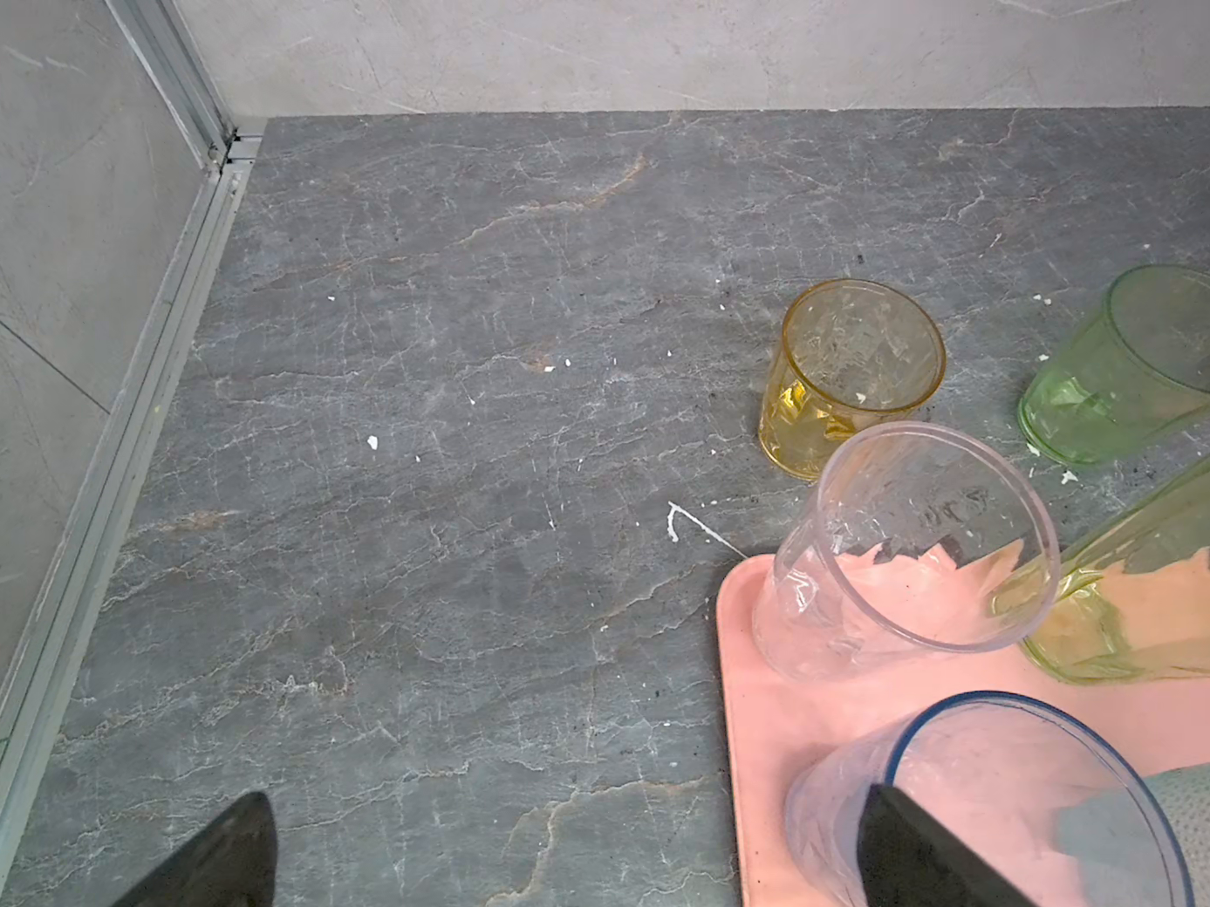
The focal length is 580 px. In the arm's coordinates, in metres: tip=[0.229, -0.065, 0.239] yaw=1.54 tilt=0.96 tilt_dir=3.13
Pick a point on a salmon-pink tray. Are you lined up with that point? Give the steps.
Salmon-pink tray: at (1189, 721)
Going straight down, the gripper lands at: (573, 833)
Error right in the image ≈ 0.328 m
Error up in the image ≈ 0.046 m
Image right, in the arm's axes = (cos(yaw), sin(yaw)) = (cos(1.54), sin(1.54)) = (0.031, 1.000)
Image up, in the arm's axes = (-sin(yaw), cos(yaw)) = (-1.000, 0.031)
Move = error right × image right + error up × image up = 0.328 × (0.031, 1.000) + 0.046 × (-1.000, 0.031) = (-0.036, 0.329) m
Goal = tip + move = (0.229, -0.065) + (-0.036, 0.329) = (0.193, 0.264) m
Distance to move = √((-0.036)² + 0.329²) = 0.331 m
Lined up (within 0.02 m)? 0.331 ≥ 0.02, so no
